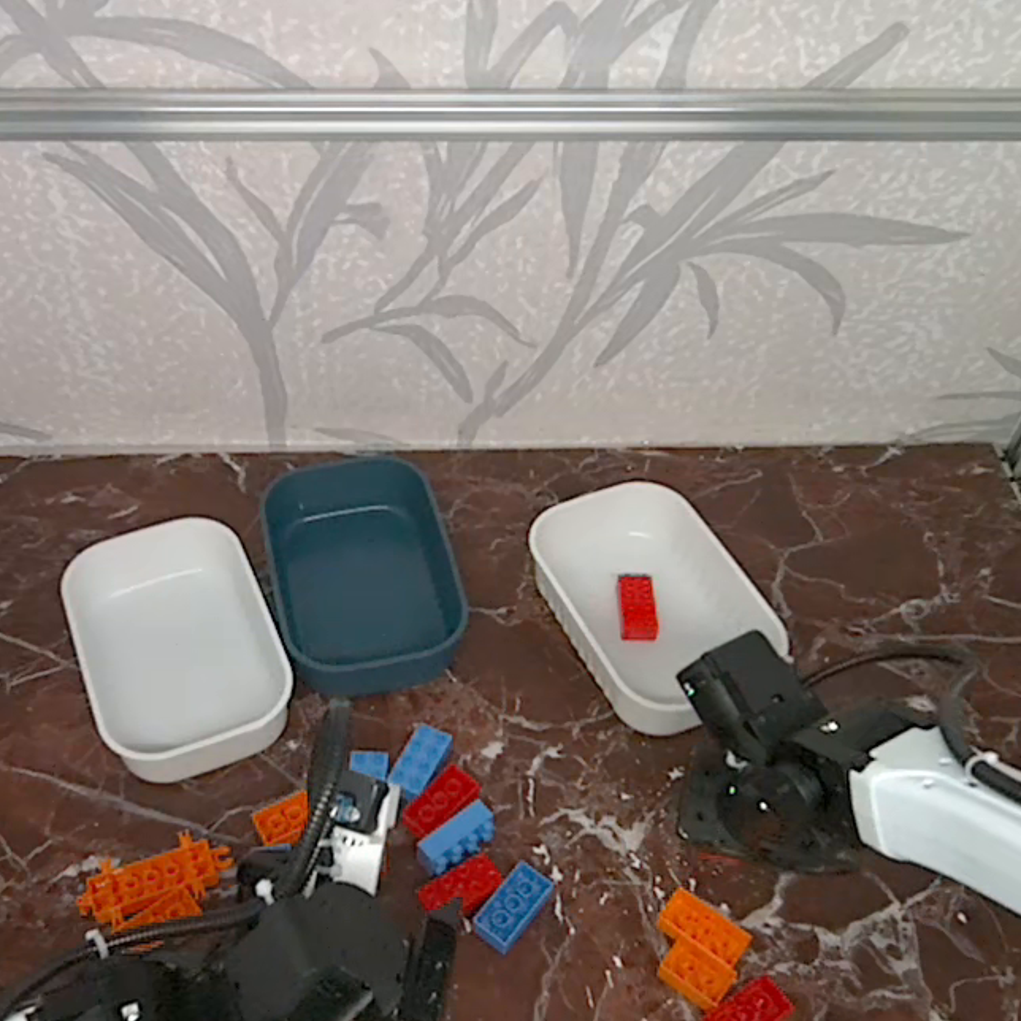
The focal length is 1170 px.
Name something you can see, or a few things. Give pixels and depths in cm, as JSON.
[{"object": "blue brick on side", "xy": [451, 842], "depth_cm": 92.5}, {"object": "red brick", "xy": [454, 787], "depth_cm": 96.4}, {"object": "teal plastic bin", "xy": [371, 574], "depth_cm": 109.9}]
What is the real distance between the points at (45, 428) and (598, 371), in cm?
59.0
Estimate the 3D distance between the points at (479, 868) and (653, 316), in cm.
56.1
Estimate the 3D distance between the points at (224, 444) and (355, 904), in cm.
76.0
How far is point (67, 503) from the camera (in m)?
1.193
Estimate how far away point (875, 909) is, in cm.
92.0
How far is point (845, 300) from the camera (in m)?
1.138
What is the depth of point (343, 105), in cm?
96.2
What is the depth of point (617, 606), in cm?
109.3
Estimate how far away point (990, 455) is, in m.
1.242
